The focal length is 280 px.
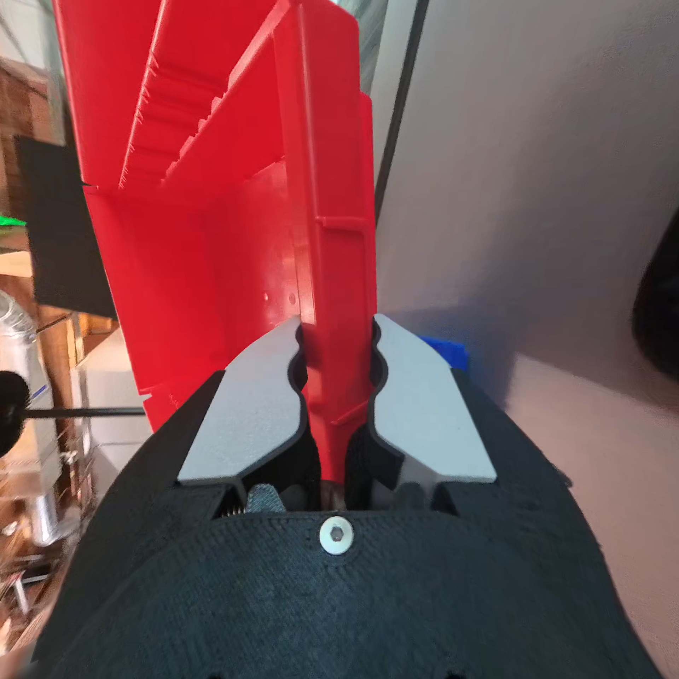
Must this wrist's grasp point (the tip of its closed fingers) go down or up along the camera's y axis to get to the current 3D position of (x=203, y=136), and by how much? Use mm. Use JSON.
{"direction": "up", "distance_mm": 106}

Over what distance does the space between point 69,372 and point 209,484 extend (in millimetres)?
5809

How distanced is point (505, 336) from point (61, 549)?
610.5 centimetres

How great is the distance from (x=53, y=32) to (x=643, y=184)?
5.137 meters

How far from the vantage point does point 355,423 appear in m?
0.124

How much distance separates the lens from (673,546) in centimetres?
15.6

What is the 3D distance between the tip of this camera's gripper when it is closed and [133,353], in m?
0.263

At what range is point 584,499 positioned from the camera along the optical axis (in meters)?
0.196

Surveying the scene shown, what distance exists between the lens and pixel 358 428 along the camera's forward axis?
0.125 m

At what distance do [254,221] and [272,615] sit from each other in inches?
9.67

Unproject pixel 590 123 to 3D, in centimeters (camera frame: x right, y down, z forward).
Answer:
(18.8, -16.2, 21.3)

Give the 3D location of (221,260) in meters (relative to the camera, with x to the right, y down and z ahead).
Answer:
(-0.126, -0.085, 0.304)

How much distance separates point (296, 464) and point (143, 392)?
30.7 cm

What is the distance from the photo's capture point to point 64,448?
11.843 ft

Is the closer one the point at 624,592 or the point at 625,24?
the point at 624,592

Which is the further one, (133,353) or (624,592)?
(133,353)

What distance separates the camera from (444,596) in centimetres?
4.3

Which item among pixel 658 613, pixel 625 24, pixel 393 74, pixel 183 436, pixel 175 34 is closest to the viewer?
pixel 183 436

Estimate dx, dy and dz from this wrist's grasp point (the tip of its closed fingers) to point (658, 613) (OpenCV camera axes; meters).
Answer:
(0.179, 0.163, 0.015)

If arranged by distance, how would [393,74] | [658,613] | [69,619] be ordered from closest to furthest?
[69,619]
[658,613]
[393,74]

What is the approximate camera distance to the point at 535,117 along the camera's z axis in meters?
0.254

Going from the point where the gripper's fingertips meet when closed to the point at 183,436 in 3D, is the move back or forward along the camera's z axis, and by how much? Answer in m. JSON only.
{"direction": "back", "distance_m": 0.072}

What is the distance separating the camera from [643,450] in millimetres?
171

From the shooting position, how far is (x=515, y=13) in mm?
284

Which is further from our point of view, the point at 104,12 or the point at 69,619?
the point at 104,12

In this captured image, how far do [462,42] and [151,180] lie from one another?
1.336 ft

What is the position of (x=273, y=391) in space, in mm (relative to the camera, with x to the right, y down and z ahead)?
(-20, 15, 84)
